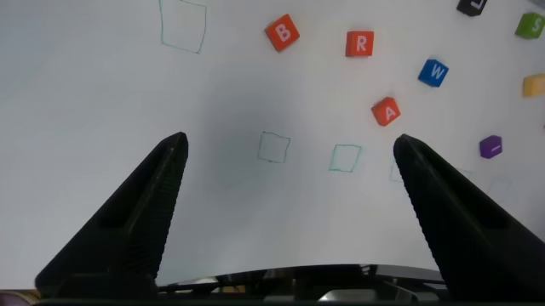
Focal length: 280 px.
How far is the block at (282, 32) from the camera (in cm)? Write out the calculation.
Real size ~ 3.2 cm
Opposite edges: (271, 40), (294, 25)
Apparent size = sqrt((294 - 271)**2 + (40 - 25)**2) = 27 px
Depth = focal length * real size / apparent size = 280 * 3.2 / 27 = 33.2 cm
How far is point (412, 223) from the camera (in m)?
0.483
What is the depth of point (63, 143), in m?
0.305
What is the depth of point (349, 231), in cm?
44.9
